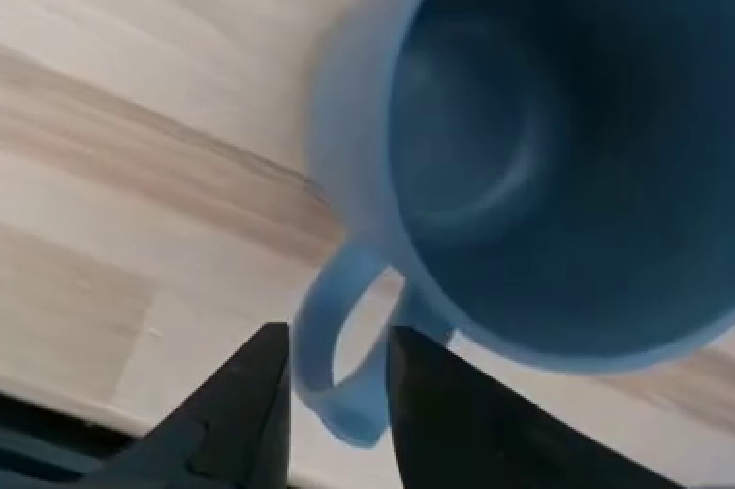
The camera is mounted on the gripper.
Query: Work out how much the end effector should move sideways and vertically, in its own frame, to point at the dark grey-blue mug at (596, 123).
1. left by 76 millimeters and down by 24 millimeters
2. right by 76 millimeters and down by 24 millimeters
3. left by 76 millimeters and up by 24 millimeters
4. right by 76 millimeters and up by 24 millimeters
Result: 4. right by 76 millimeters and up by 24 millimeters
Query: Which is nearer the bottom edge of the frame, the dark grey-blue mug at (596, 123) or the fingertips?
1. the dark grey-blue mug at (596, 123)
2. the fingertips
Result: 2. the fingertips
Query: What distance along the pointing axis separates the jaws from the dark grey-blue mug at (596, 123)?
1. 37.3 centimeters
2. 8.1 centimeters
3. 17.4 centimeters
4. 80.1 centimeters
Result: 2. 8.1 centimeters
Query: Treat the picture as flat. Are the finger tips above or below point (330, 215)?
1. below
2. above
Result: 1. below
